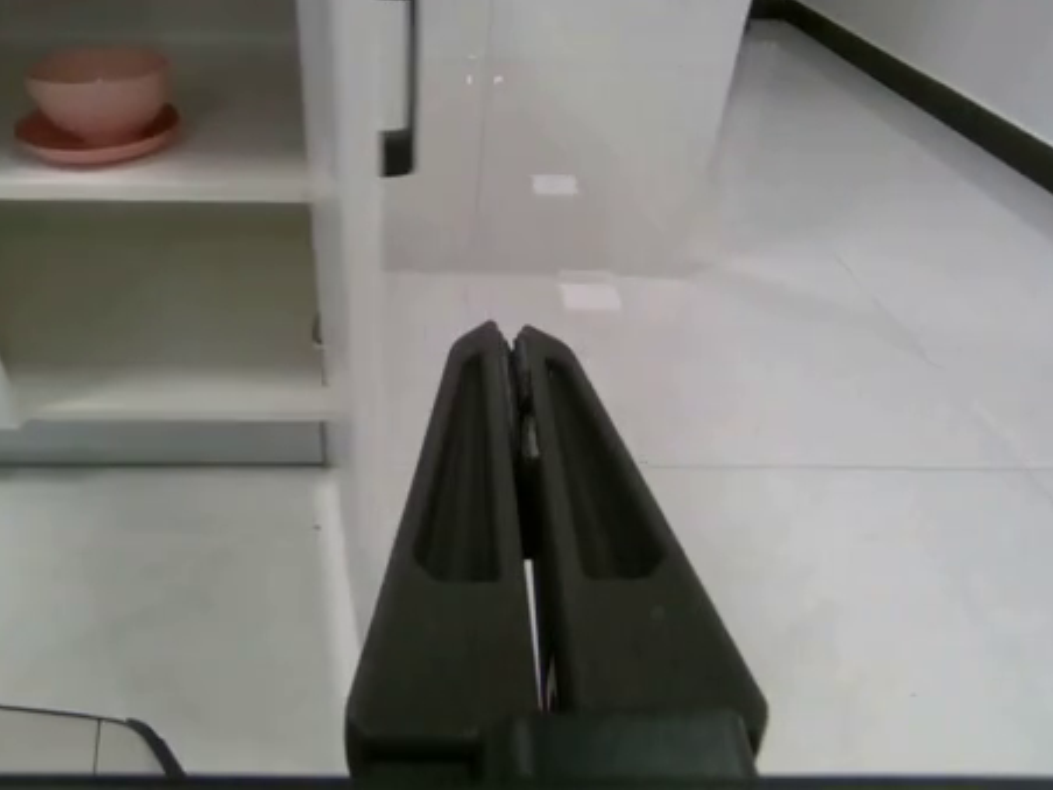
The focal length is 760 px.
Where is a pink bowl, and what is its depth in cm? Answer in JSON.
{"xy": [96, 87], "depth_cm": 73.9}
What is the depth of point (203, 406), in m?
0.918
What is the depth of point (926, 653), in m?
0.828
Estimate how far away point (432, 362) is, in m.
1.181
